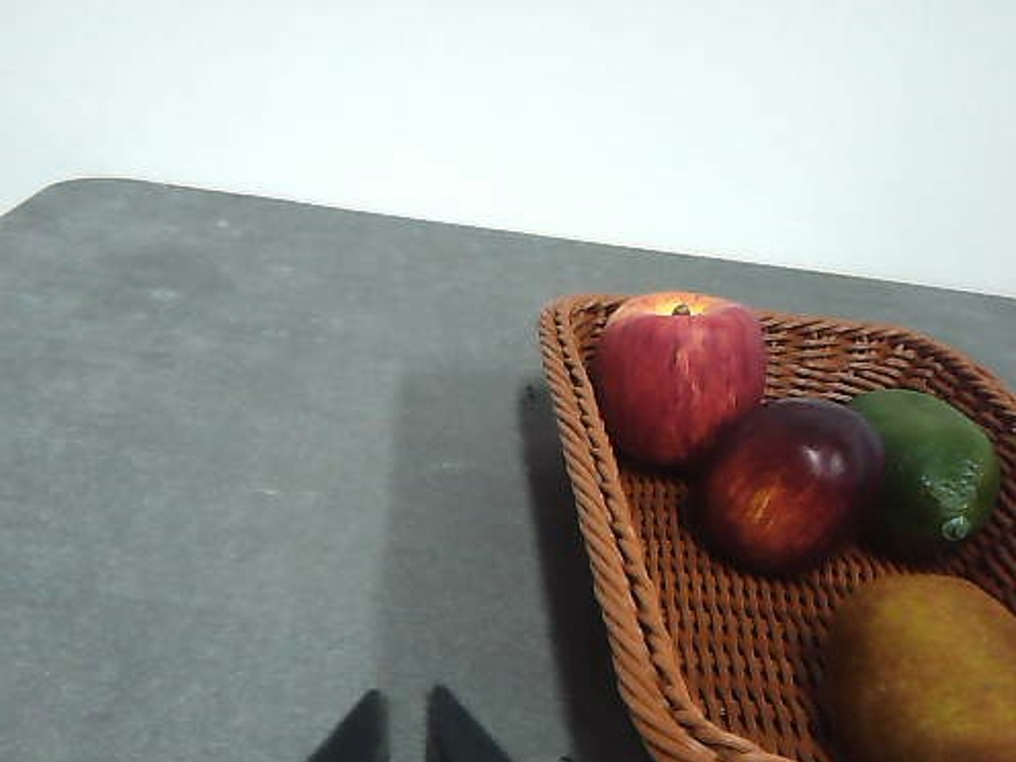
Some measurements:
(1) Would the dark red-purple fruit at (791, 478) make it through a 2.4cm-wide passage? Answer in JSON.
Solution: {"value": false}
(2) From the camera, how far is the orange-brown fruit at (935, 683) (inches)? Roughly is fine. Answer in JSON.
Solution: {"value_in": 10}
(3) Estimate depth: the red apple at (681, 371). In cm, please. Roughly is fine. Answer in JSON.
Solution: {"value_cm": 36}
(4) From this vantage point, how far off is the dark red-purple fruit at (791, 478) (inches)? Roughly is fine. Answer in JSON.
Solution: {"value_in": 13}
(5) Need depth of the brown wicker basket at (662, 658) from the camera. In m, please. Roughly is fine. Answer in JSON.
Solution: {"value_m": 0.22}
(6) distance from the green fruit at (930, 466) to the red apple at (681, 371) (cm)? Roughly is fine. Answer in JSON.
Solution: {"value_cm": 9}
